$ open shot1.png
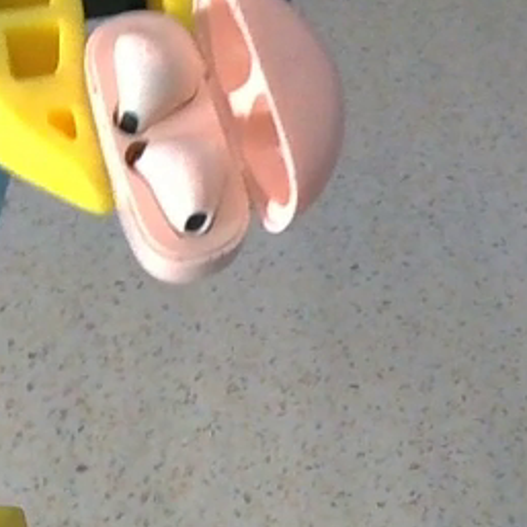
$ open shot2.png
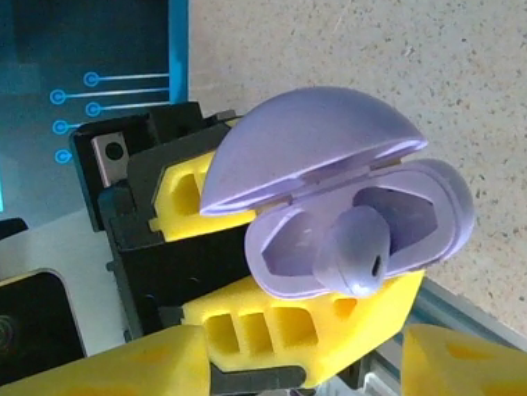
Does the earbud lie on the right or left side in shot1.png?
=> left
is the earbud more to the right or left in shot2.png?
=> right
